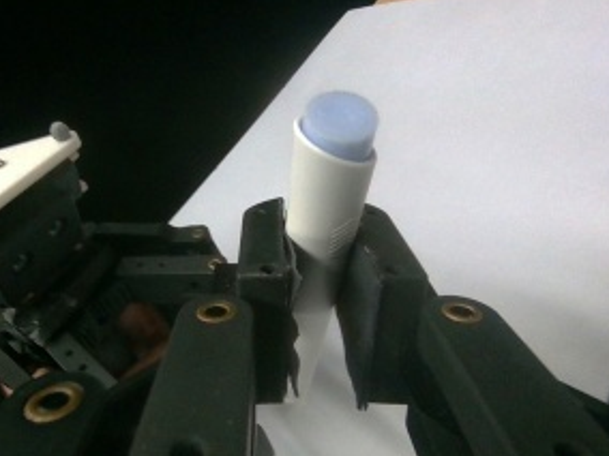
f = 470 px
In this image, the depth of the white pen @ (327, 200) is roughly 0.082 meters.
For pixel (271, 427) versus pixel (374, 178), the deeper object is pixel (374, 178).
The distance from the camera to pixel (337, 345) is 0.272 meters.
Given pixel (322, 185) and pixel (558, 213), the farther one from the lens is pixel (558, 213).
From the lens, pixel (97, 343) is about 0.188 meters away.
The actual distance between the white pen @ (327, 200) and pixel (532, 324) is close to 0.175 meters.
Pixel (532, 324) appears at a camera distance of 0.219 meters.
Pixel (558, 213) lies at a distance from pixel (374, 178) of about 0.128 meters.
